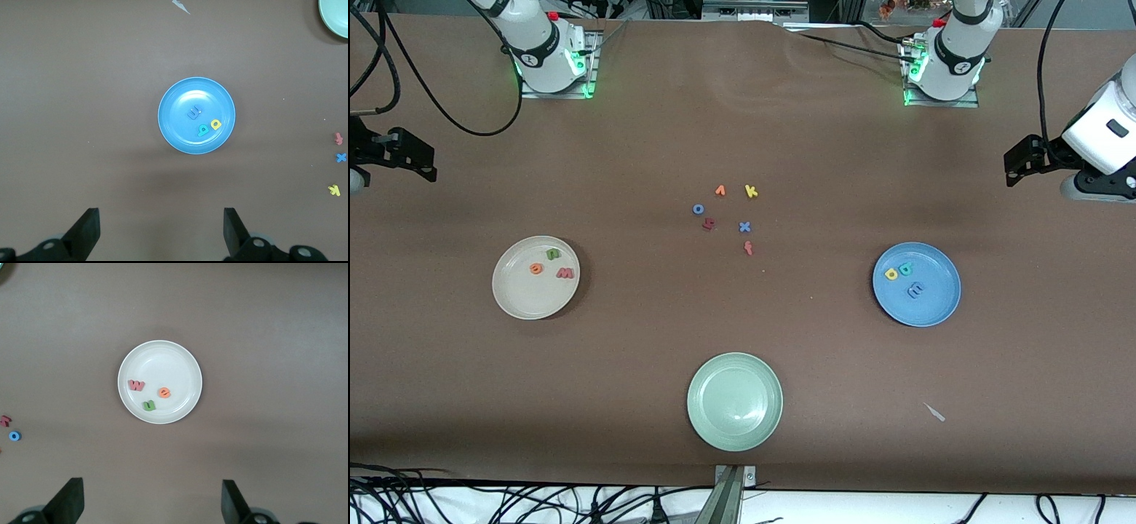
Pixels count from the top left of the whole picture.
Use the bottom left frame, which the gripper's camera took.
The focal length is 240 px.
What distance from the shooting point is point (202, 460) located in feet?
2.014

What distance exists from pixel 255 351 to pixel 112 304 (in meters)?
0.358

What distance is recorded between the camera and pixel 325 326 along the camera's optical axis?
0.571 meters

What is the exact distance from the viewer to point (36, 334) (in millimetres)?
559

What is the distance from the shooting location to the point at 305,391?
23.34 inches

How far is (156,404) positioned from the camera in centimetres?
58.2

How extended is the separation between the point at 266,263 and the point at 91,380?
1.622ft

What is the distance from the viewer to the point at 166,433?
60.2 centimetres

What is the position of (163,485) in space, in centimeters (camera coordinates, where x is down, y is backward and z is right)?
(24.5, -62.2, -2.9)

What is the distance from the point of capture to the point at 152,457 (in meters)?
0.610

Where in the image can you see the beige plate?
(175, 361)

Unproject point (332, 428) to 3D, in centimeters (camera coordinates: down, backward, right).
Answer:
(8.9, -60.8, 41.1)

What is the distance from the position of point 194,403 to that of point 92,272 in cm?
38.6

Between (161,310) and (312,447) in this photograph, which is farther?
(312,447)

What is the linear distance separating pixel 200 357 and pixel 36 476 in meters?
0.531

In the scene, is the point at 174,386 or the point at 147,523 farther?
the point at 147,523

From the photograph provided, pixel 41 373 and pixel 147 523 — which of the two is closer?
pixel 41 373

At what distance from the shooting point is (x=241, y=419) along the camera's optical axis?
600mm
